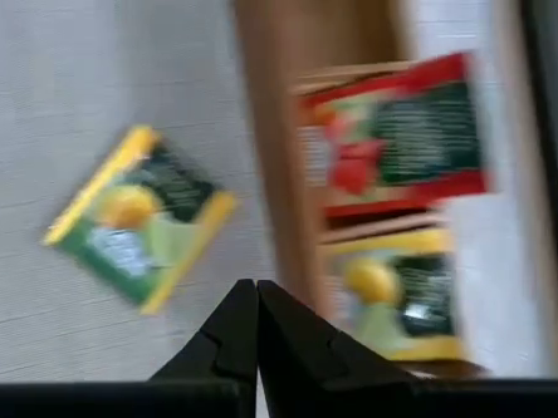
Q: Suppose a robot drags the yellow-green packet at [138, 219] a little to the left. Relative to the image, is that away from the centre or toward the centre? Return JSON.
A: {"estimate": "away from the centre"}
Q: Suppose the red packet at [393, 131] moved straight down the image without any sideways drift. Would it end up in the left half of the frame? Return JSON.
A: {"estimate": "no"}
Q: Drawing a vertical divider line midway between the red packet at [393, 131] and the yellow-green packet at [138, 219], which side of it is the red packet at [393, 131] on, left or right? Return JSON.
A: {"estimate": "right"}
